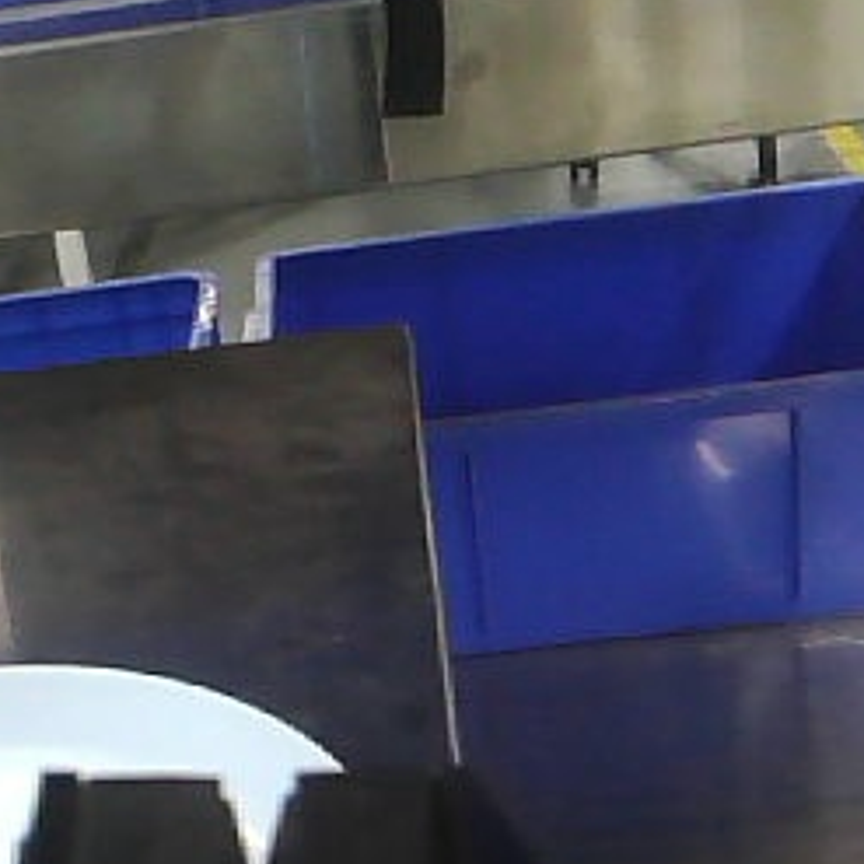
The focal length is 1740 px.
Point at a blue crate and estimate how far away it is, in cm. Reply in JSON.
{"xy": [718, 411], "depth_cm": 107.1}
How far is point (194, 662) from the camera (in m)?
0.40
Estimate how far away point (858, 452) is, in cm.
108.3
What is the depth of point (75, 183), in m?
0.54
